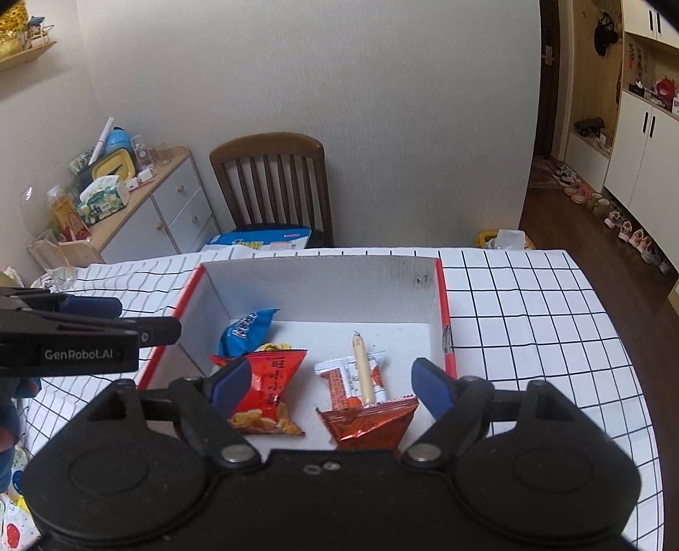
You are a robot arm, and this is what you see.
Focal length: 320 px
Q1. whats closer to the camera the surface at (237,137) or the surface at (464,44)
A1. The surface at (464,44), it seems.

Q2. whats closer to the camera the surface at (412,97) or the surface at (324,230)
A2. The surface at (412,97), it seems.

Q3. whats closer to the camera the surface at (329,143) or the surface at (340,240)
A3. The surface at (329,143), it seems.

